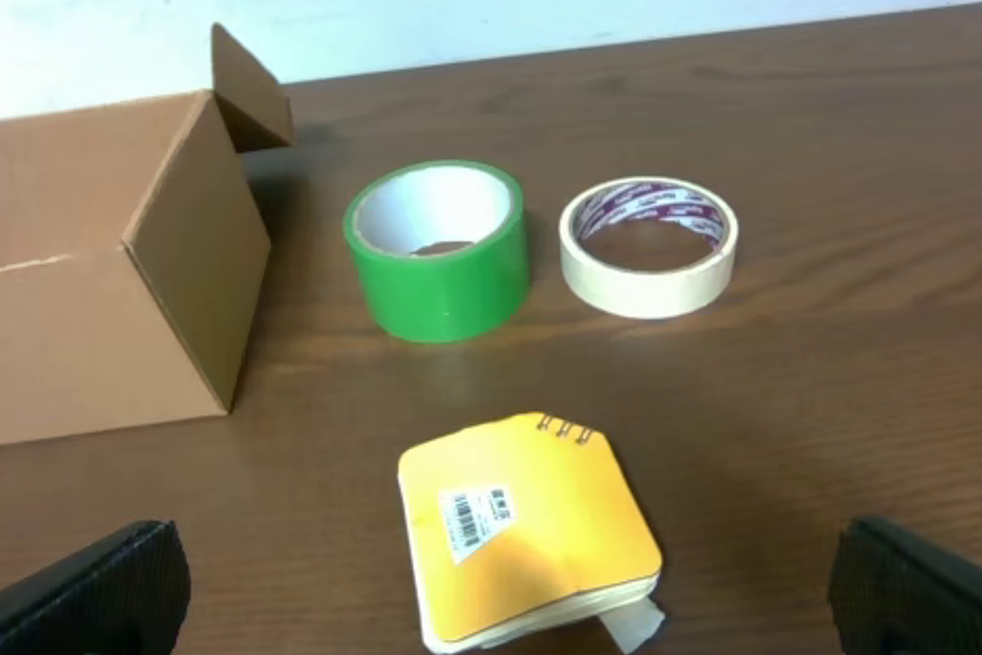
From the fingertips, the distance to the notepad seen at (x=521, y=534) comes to 14.3 cm.
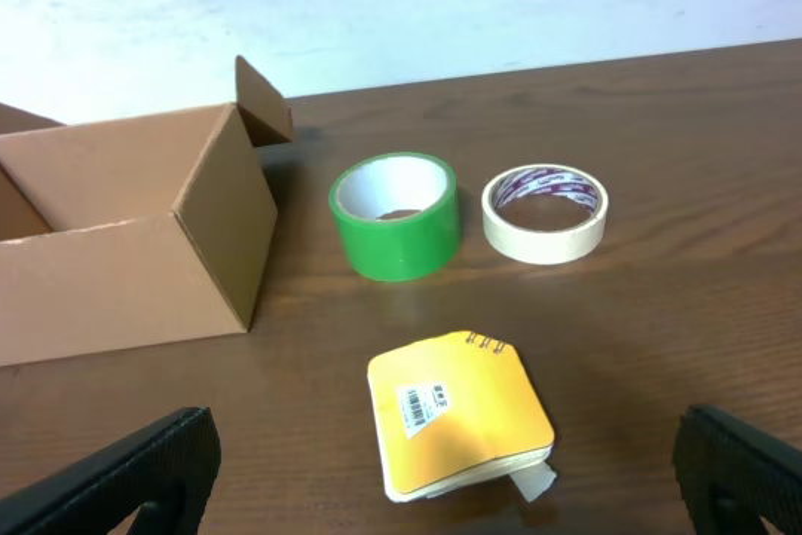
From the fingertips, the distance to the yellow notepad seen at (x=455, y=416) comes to 14.3 cm.
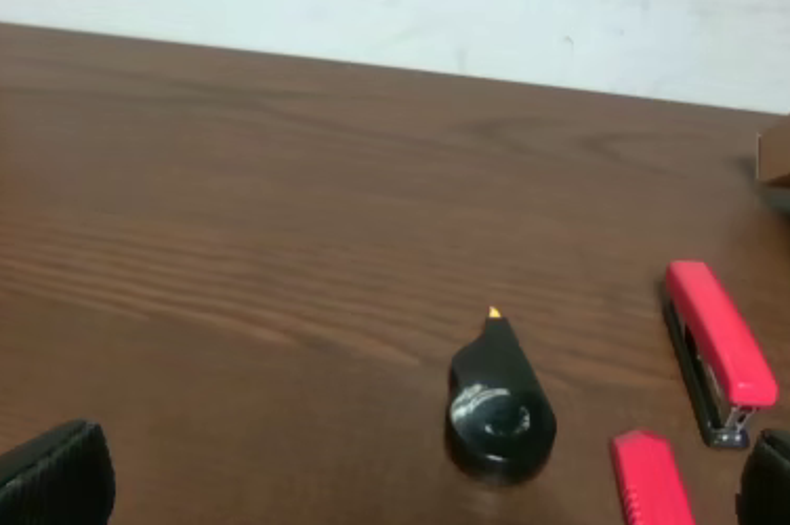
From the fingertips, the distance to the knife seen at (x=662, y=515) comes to 19.6 cm.
